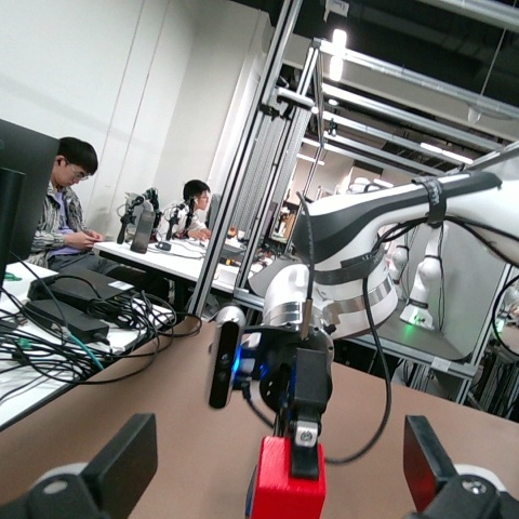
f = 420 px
Question: Is the red block seen at (284, 487) inside 20 inches of the manipulator's finger tips?
Answer: yes

